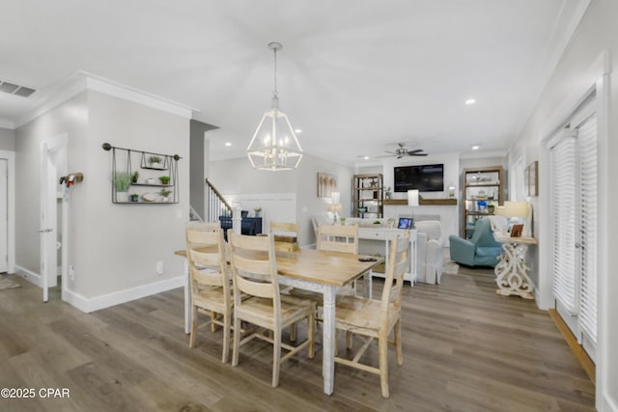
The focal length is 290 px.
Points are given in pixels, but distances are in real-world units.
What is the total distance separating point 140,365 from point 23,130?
4.68m

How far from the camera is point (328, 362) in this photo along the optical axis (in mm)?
1904

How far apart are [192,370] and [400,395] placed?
59.2 inches

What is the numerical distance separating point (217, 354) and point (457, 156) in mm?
7990

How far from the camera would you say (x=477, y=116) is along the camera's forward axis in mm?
4707

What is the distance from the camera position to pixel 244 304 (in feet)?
7.41

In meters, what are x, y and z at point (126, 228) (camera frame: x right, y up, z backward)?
(-2.29, -0.28, -3.60)

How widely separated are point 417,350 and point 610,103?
7.09 ft

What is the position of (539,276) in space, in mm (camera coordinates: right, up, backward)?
(2814, -861, -3516)

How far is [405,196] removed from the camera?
343 inches

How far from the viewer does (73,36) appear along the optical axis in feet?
8.07

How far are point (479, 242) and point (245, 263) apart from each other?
513 centimetres

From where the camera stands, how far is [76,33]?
2.42m

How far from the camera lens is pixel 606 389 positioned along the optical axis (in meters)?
1.67

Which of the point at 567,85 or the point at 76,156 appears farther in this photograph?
the point at 76,156

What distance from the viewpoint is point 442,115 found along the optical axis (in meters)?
4.65

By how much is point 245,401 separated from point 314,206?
257 inches

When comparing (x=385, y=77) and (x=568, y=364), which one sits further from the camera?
(x=385, y=77)

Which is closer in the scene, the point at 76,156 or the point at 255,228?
the point at 76,156

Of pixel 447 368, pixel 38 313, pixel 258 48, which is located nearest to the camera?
pixel 447 368

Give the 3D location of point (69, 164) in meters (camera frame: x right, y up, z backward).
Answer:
(-2.96, 0.51, -3.54)

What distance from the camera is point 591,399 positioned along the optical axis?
1847mm

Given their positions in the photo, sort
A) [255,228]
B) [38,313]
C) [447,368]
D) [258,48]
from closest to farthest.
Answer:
[447,368] < [258,48] < [38,313] < [255,228]
